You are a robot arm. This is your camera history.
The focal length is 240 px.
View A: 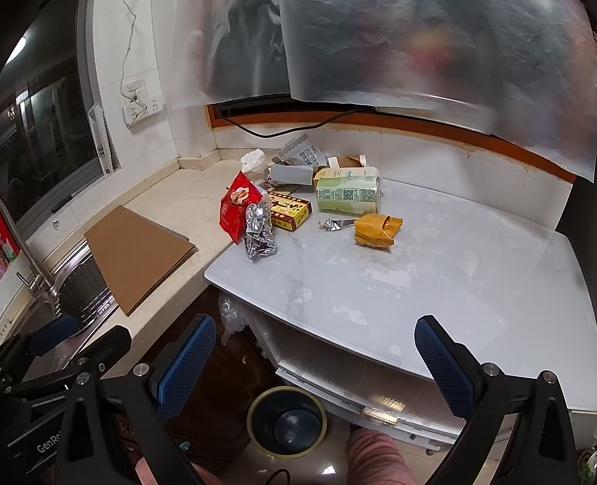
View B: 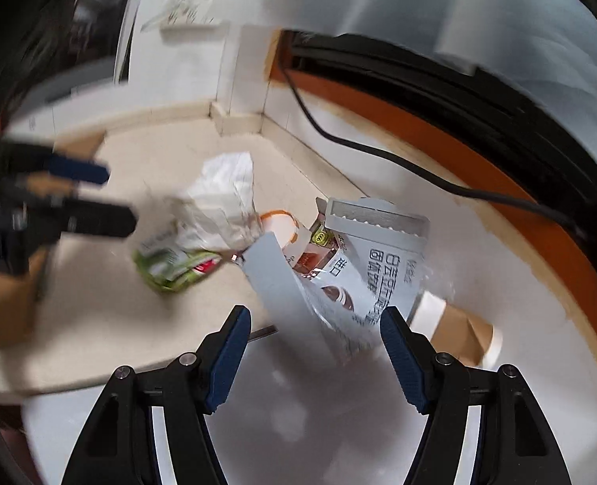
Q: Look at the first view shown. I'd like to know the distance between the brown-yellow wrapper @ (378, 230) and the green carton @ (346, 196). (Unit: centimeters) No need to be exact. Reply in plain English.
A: Straight line: 10 cm.
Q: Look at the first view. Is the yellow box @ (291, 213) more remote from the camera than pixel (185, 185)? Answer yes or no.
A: No
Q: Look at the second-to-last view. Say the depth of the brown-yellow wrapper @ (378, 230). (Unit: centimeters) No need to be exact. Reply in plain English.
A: 34 cm or so.
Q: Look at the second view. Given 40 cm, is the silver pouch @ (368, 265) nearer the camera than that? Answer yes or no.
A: Yes
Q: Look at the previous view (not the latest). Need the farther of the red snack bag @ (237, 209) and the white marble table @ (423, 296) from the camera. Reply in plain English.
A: Looks like the red snack bag.
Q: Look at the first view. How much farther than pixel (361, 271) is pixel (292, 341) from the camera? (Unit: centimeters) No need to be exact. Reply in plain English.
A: Roughly 10 cm farther from the camera.
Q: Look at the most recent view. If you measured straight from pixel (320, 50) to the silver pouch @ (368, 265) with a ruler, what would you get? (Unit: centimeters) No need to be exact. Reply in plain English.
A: Around 30 cm, point to point.
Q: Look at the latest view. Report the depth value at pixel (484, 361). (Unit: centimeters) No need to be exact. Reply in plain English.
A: Around 14 cm.
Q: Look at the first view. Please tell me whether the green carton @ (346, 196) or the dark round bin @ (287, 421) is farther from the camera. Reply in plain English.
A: The dark round bin is the more distant one.
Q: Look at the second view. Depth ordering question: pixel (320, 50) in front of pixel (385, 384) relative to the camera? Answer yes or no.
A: No
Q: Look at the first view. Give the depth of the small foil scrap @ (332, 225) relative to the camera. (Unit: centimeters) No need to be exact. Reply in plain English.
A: It's about 40 cm away.
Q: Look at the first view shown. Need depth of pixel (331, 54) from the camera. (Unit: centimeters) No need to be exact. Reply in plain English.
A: Estimated at 36 cm.
